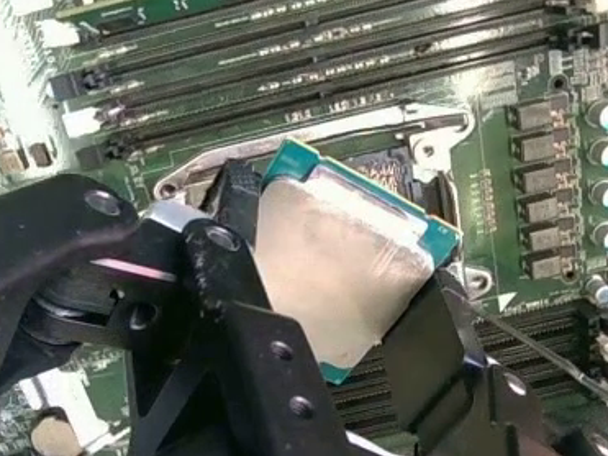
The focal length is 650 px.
Q1. How far apart are point (440, 141) and the thin metal rod at (556, 361) in real space, point to point?
A1. 9.3 centimeters

Q2. Depth reading at point (569, 143)?
A2. 21.2 centimeters

Q3. Need the closer of the thin metal rod at (556, 361) and point (299, 435) to the camera.
A3. Point (299, 435)

Q4. Give the depth of point (440, 141) relative to the camera.
A4. 20.4 centimeters

Q5. Estimate depth: point (448, 371).
A5. 12.6 centimeters

